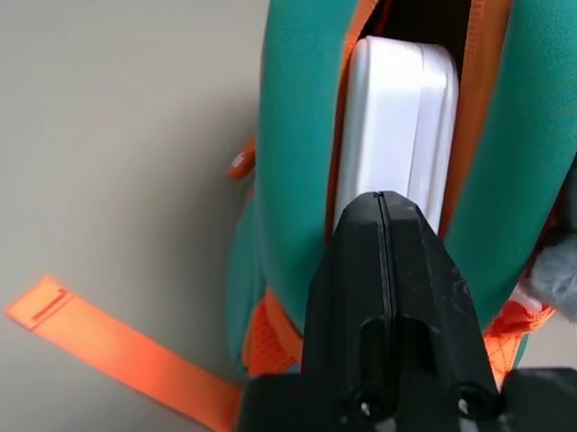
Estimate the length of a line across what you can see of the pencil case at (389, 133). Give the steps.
Real span ≈ 2.8 cm
Edge pixels: (344, 128), (451, 141)
Span in pixels = √((451 - 344)² + (141 - 128)²) = 108 px
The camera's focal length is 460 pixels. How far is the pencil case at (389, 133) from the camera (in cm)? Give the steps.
Depth = focal length × real span / span in pixels = 460 × 2.8 / 108 = 11.9 cm
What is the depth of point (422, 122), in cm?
11.7
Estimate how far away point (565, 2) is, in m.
0.102
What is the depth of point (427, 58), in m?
0.117
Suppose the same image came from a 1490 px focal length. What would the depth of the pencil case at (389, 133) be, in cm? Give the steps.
Depth = focal length × real span / span in pixels = 1490 × 2.8 / 108 = 38.6 cm
